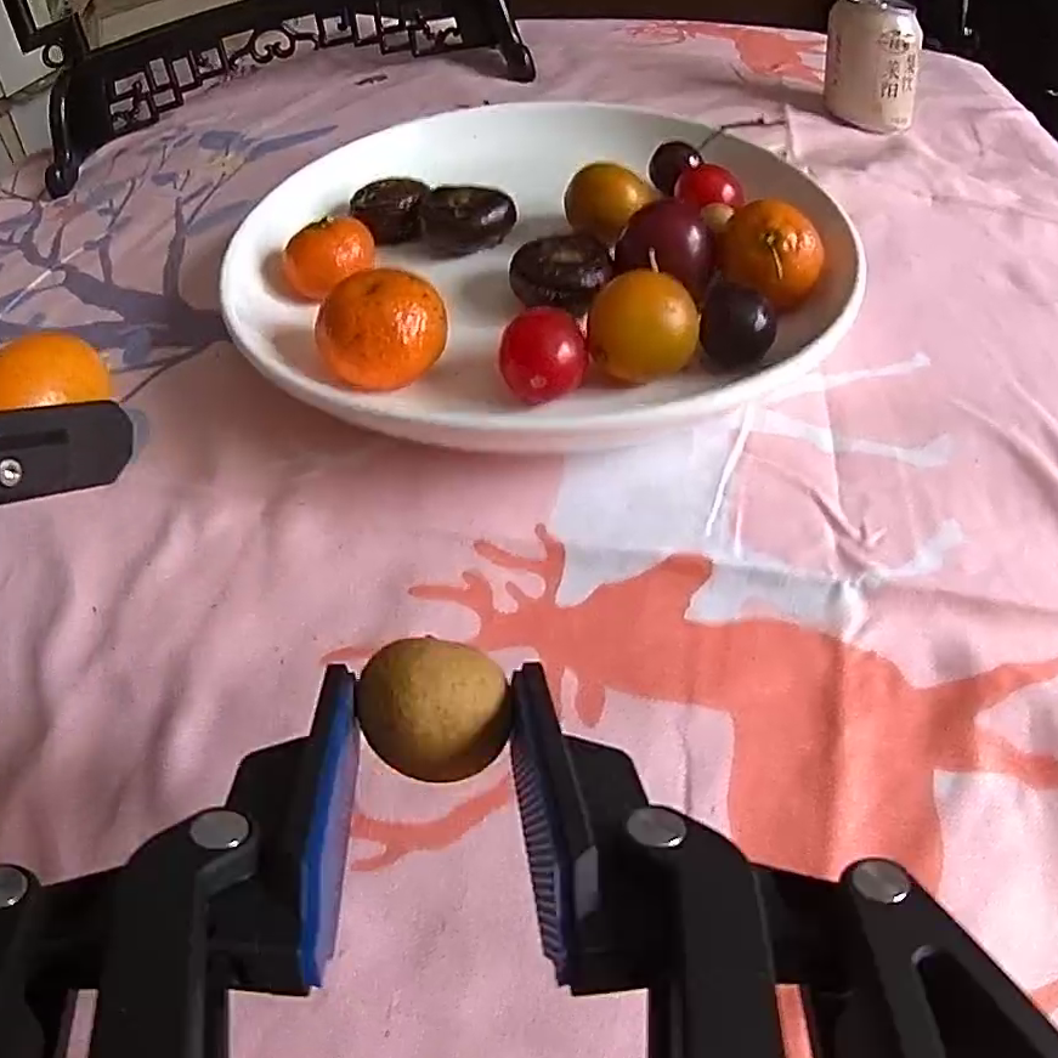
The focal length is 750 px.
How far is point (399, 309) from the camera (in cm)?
23.7
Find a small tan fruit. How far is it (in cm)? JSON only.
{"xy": [433, 706], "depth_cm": 10.9}
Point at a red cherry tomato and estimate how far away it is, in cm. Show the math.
Position in the image: (541, 355)
Edges: (522, 314), (562, 395)
Size in pixels = √((562 - 522)² + (395 - 314)²) = 90 px
True size ≈ 2.9 cm
Depth = focal length · true size / size in pixels = 750 · 2.9 / 90 = 24.2 cm
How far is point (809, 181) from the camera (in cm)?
27.7
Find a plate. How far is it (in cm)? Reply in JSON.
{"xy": [526, 147], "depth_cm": 35.8}
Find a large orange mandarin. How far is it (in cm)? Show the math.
Position in the image: (385, 322)
Edges: (315, 329), (447, 329)
Size in pixels = 447 - 315 = 132 px
True size ≈ 4.4 cm
Depth = focal length · true size / size in pixels = 750 · 4.4 / 132 = 25.0 cm
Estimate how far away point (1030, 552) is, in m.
0.178
